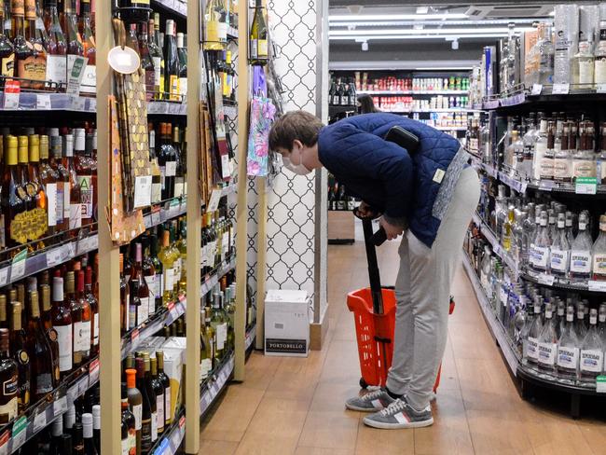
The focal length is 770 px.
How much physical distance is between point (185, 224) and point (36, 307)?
1.49 metres

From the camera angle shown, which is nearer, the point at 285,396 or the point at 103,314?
the point at 103,314

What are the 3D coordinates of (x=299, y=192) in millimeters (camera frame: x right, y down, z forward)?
(-21, -229, 5074)

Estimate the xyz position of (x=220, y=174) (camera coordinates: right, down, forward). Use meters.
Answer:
(-0.35, -0.23, 3.33)

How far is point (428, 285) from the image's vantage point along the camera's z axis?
3584 millimetres

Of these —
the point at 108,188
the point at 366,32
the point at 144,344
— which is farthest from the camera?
the point at 366,32

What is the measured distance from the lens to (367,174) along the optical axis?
3373 mm

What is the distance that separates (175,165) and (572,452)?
7.33 ft

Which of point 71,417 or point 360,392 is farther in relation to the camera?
point 360,392

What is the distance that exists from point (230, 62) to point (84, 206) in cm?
217

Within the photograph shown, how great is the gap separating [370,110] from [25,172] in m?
5.62

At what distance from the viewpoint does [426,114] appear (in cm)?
1462

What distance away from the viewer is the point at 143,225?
254 cm

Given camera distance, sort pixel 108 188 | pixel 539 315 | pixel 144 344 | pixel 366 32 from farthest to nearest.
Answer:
pixel 366 32 → pixel 539 315 → pixel 144 344 → pixel 108 188

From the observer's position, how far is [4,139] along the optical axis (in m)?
2.29

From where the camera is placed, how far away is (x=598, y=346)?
3.91 metres

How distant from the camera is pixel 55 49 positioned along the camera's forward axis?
8.71 feet

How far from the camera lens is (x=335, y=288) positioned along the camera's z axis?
23.7ft

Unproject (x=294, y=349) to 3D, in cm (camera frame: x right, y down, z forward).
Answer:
(-6, 78, 495)

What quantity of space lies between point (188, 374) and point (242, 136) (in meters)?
1.44

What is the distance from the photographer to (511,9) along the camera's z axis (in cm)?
995

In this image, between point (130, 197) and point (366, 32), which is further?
point (366, 32)

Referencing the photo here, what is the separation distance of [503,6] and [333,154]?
6.94 meters
